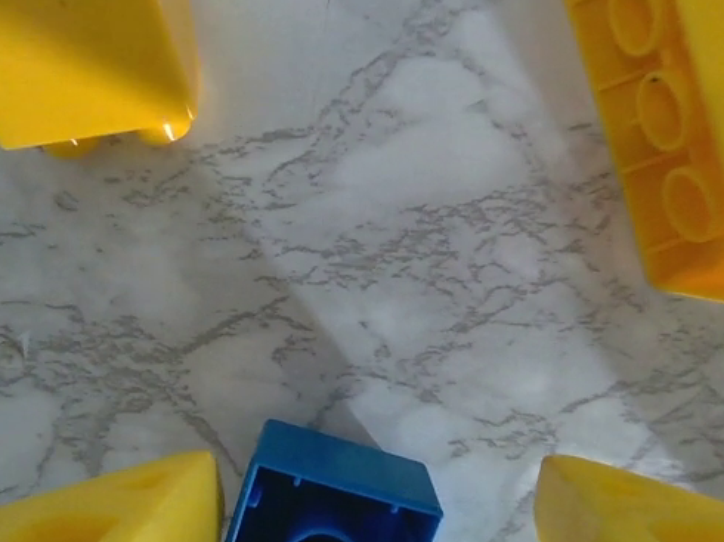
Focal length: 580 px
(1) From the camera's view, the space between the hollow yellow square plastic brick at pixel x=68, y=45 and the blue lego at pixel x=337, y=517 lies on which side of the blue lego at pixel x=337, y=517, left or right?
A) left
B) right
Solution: A)
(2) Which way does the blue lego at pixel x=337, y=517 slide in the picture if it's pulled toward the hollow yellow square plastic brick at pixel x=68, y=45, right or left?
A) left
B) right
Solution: A)
